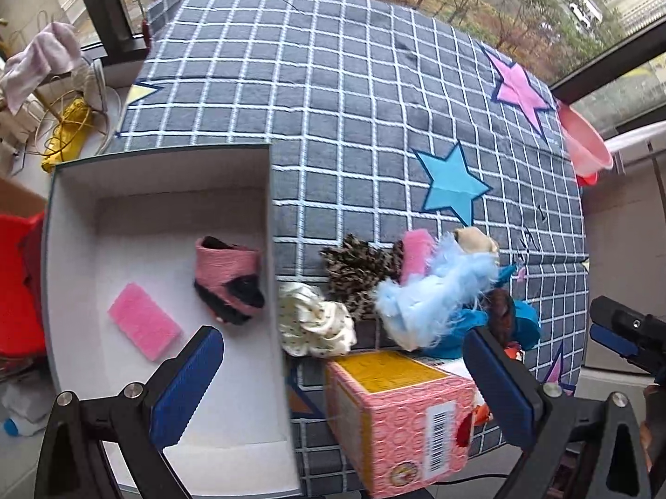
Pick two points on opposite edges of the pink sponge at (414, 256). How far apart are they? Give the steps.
Real span ~ 2.9 cm
Opposite edges: (402, 256), (430, 258)
Span in the image = sqrt((430 - 402)**2 + (258 - 256)**2) = 28 px
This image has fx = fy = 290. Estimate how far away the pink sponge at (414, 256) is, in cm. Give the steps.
Depth = focal length * real span / span in the image = 290 * 2.9 / 28 = 30.0 cm
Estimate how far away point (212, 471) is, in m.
0.186
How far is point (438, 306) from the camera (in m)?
0.231
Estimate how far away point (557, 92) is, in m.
0.855
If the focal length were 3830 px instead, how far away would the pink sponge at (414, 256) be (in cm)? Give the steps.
Depth = focal length * real span / span in the image = 3830 * 2.9 / 28 = 396.7 cm
